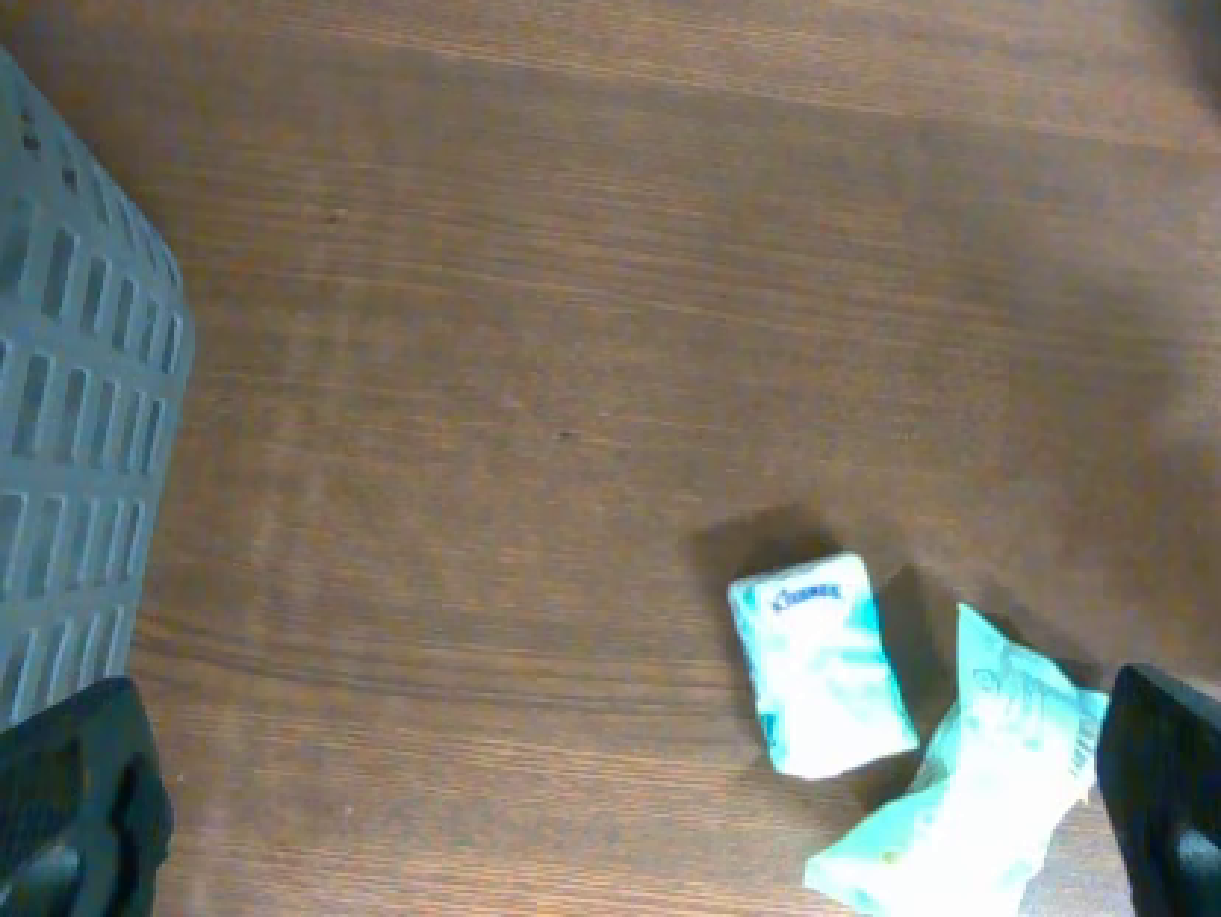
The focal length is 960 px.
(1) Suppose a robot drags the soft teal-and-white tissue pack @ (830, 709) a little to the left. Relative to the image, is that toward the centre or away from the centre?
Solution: toward the centre
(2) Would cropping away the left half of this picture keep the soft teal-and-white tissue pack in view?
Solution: yes
